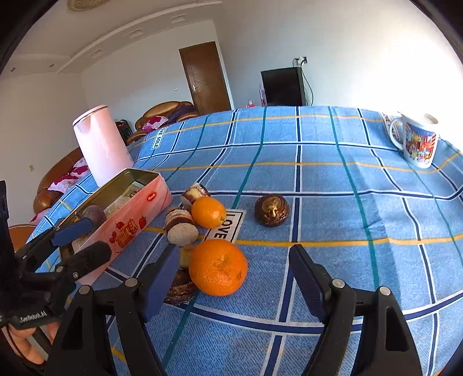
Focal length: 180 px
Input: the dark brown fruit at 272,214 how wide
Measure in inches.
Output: 1.5 inches
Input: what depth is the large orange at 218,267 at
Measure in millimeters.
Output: 121 millimeters
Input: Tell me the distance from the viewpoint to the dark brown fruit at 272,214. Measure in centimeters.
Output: 17.6 centimeters
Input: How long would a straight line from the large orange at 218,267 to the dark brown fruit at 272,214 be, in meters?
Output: 0.082 meters
